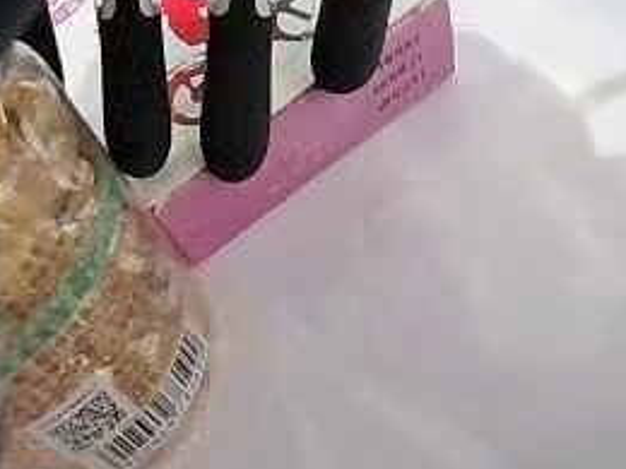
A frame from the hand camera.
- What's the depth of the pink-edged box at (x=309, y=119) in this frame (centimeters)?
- approximately 13.0 cm
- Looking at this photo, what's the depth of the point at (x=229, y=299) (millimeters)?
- approximately 129 mm
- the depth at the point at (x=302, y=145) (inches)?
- approximately 5.2 in
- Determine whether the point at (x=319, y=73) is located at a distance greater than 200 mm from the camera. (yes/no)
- no
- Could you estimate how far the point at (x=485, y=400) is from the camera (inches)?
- approximately 4.4 in
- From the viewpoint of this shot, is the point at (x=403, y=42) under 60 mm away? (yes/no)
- no
